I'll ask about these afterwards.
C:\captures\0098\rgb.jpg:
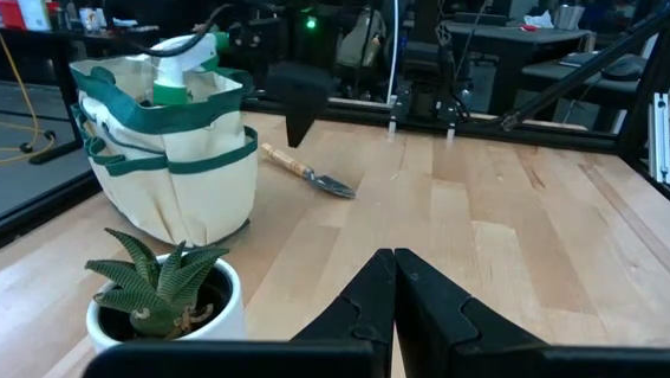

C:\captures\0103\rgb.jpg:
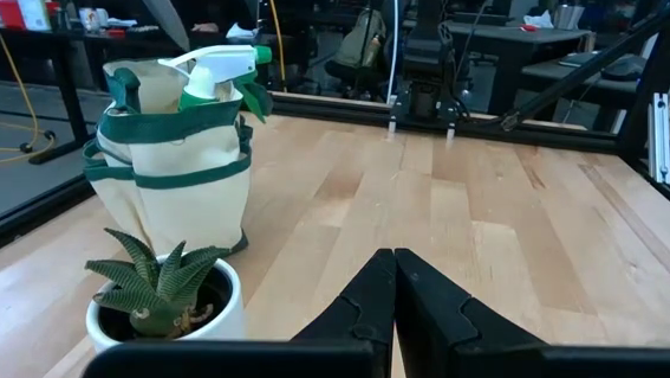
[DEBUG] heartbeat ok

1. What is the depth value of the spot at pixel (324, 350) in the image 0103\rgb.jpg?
The spot at pixel (324, 350) in the image 0103\rgb.jpg has a depth from the camera of 35 mm.
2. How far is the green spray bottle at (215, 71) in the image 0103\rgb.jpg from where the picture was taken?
The depth at the green spray bottle at (215, 71) in the image 0103\rgb.jpg is 346 mm.
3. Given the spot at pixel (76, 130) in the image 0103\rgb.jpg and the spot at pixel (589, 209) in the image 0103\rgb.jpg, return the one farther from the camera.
Of the spot at pixel (76, 130) in the image 0103\rgb.jpg and the spot at pixel (589, 209) in the image 0103\rgb.jpg, the one farther from the camera is the spot at pixel (76, 130) in the image 0103\rgb.jpg.
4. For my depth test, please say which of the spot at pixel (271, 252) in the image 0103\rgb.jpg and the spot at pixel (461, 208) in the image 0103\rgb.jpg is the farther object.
Of the two, the spot at pixel (271, 252) in the image 0103\rgb.jpg and the spot at pixel (461, 208) in the image 0103\rgb.jpg, the farther is the spot at pixel (461, 208) in the image 0103\rgb.jpg.
